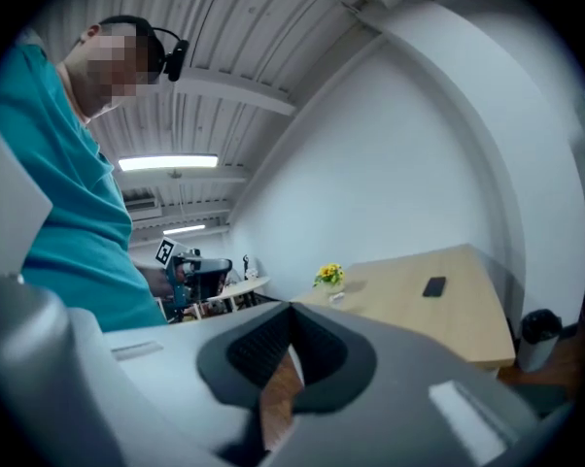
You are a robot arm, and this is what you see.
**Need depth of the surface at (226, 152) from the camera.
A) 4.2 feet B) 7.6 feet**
B

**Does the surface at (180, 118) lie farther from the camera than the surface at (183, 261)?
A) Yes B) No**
A

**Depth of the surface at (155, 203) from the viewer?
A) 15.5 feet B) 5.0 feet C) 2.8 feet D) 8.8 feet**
D

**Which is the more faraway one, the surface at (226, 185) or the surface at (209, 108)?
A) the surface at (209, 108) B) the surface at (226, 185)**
B

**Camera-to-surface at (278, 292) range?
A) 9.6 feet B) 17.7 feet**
A

